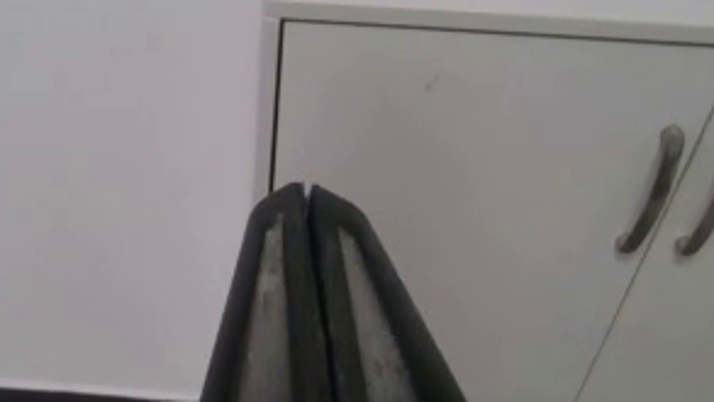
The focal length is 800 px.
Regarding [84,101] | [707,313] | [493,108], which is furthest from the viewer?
[84,101]

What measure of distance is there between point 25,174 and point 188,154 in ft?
0.56

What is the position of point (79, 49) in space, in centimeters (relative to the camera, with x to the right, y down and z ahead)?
(-25.2, -13.7, 70.6)

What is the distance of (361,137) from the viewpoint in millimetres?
452

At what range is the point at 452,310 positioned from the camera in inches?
21.52

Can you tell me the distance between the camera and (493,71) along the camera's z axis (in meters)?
0.44

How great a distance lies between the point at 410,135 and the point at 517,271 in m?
0.13

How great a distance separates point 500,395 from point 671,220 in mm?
184

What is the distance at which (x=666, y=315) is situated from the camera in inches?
21.98

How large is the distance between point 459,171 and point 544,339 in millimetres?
165

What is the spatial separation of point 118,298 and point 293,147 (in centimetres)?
52.5

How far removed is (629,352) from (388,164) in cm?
24.1

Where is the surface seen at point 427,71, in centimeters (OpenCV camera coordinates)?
(3.5, -6.7, 43.2)

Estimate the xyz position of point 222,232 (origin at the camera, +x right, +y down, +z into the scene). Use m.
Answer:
(-0.143, 0.034, 0.836)

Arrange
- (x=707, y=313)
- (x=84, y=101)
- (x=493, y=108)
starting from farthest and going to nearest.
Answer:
(x=84, y=101) → (x=707, y=313) → (x=493, y=108)

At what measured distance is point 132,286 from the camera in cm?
88.1

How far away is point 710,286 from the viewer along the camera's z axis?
542 millimetres

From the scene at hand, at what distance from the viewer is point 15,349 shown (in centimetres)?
93.9

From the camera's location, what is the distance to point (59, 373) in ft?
3.17

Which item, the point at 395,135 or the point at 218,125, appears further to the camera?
the point at 218,125

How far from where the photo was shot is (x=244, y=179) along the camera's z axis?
2.627 feet
